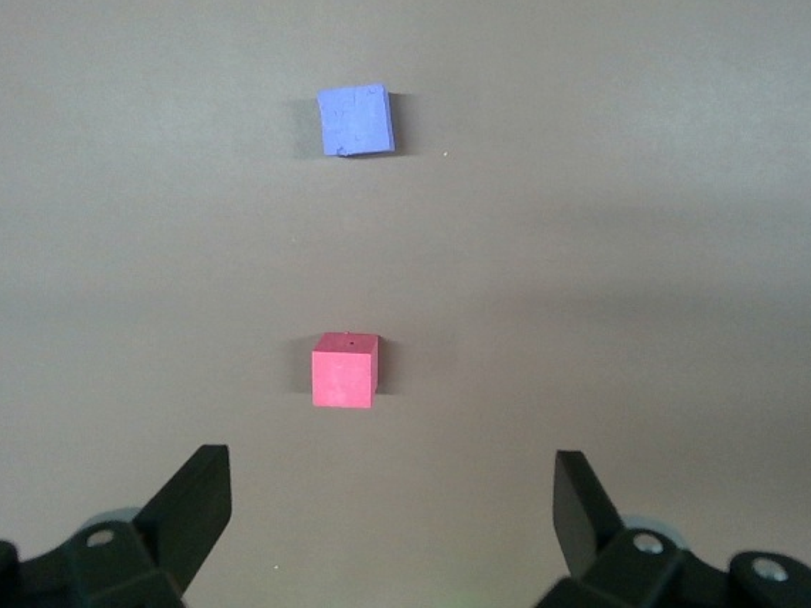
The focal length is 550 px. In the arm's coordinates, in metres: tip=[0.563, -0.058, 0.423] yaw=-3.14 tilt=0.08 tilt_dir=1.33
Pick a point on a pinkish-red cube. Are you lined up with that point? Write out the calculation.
Pinkish-red cube: pixel (345, 370)
Spot straight below the gripper: (425, 265)
Offset right in the picture ≈ -0.081 m
Offset up in the picture ≈ -0.097 m
Picture right, in the arm's axes = (cos(yaw), sin(yaw)) = (cos(-3.14), sin(-3.14)) = (-1.000, -0.002)
Picture up, in the arm's axes = (-sin(yaw), cos(yaw)) = (0.002, -1.000)
Move = offset right × picture right + offset up × picture up = -0.081 × (-1.000, -0.002) + (-0.097) × (0.002, -1.000) = (0.081, 0.097) m
Goal = tip + move = (0.563, -0.058) + (0.081, 0.097) = (0.644, 0.039) m
Distance to move = √(0.081² + 0.097²) = 0.126 m
Lined up (within 0.02 m)? 0.126 ≥ 0.02, so no
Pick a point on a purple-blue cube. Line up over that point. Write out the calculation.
Purple-blue cube: pixel (355, 120)
Spot straight below the gripper: (425, 265)
Offset right in the picture ≈ -0.061 m
Offset up in the picture ≈ 0.145 m
Picture right, in the arm's axes = (cos(yaw), sin(yaw)) = (cos(-3.14), sin(-3.14)) = (-1.000, -0.002)
Picture up, in the arm's axes = (-sin(yaw), cos(yaw)) = (0.002, -1.000)
Move = offset right × picture right + offset up × picture up = -0.061 × (-1.000, -0.002) + 0.145 × (0.002, -1.000) = (0.061, -0.145) m
Goal = tip + move = (0.563, -0.058) + (0.061, -0.145) = (0.624, -0.203) m
Distance to move = √(0.061² + (-0.145)²) = 0.157 m
Lined up to begin with (within 0.02 m)? 0.157 ≥ 0.02, so no
